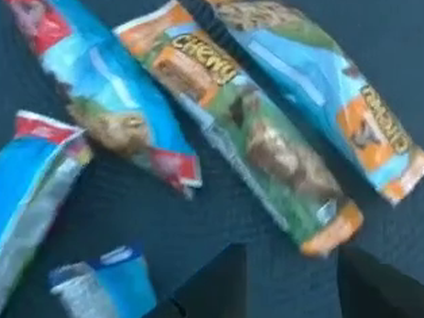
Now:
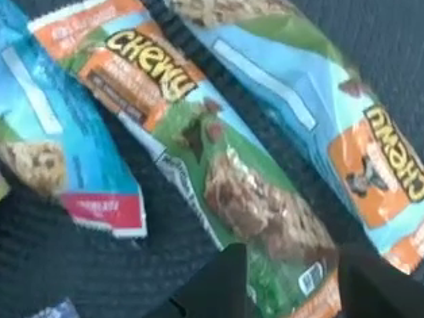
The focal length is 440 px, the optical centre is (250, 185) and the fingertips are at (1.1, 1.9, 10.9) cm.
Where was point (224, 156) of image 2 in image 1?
[260, 122]
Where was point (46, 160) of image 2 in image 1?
[133, 124]
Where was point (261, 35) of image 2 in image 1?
[284, 37]
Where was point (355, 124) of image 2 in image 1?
[354, 99]
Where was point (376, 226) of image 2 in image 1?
[373, 170]
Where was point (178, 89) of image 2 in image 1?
[226, 76]
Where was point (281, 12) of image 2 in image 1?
[298, 20]
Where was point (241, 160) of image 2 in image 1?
[272, 126]
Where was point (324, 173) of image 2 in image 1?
[332, 136]
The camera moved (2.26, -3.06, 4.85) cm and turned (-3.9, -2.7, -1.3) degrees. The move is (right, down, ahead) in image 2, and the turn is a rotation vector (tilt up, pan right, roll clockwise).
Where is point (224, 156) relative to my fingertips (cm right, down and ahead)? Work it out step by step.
In image 1: (260, 122)
Lens distortion: small
Corrected for the turn = (260, 122) rotated by (3.9, 2.7, 1.3) degrees = (283, 91)
Shift in y = 91 - 156 = -65 px
Pixels from centre = 91 - 185 = -94 px
Depth = (focal length * move down - pixels from centre * move ahead) / shift = (440 * (-3.06) - (-94) * 4.85) / (-65) = (-1346.4 - (-455.9)) / (-65) = -890.5 / (-65) = 13.7 cm
Right of the camera = (x - centre x) * depth / focal length = (224 - 250) * 13.7 / 440 = -0.8 cm
Down from the camera = (y - centre y) * depth / focal length = (156 - 185) * 13.7 / 440 = -0.9 cm
Offset = (right, down, depth) - fingertips = (-0.8, -0.9, 13.7) - (1.1, 1.9, 10.9) = (-1.9, -2.8, 2.8) cm
Would closing now pinch that exact spot? no
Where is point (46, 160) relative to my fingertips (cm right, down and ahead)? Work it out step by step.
In image 1: (133, 124)
Lens distortion: small
Corrected for the turn = (133, 124) rotated by (3.9, 2.7, 1.3) degrees = (155, 92)
Shift in x = 155 - 46 = 109 px
Pixels from centre = 155 - 250 = -95 px
Depth = (focal length * move right - pixels from centre * move ahead) / shift = (440 * 2.26 - (-95) * 4.85) / 109 = (994.4 - (-460.75)) / 109 = 1455.15 / 109 = 13.4 cm
Right of the camera = (x - centre x) * depth / focal length = (46 - 250) * 13.4 / 440 = -6.2 cm
Down from the camera = (y - centre y) * depth / focal length = (160 - 185) * 13.4 / 440 = -0.8 cm
Offset = (right, down, depth) - fingertips = (-6.2, -0.8, 13.4) - (1.1, 1.9, 10.9) = (-7.3, -2.7, 2.5) cm
Would closing now pinch that exact spot? no
